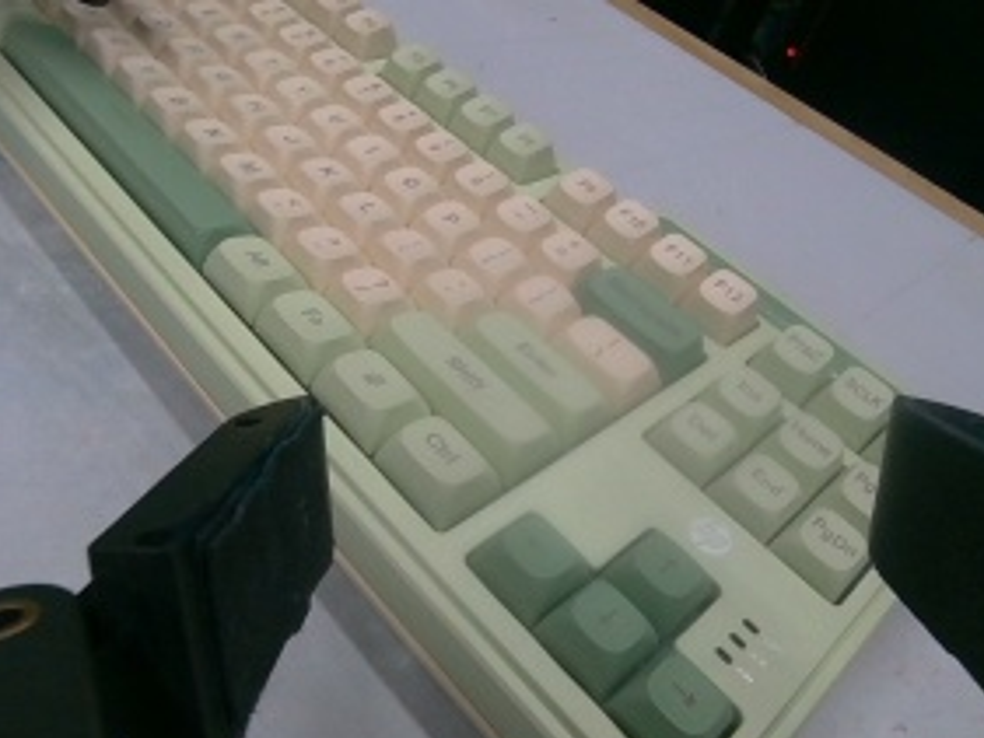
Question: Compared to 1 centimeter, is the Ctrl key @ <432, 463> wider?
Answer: yes

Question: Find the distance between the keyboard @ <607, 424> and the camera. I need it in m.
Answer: approximately 0.184 meters

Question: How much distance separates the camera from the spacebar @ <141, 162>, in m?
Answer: approximately 0.199 meters

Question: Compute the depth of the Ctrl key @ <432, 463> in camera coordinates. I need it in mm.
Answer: approximately 156 millimeters

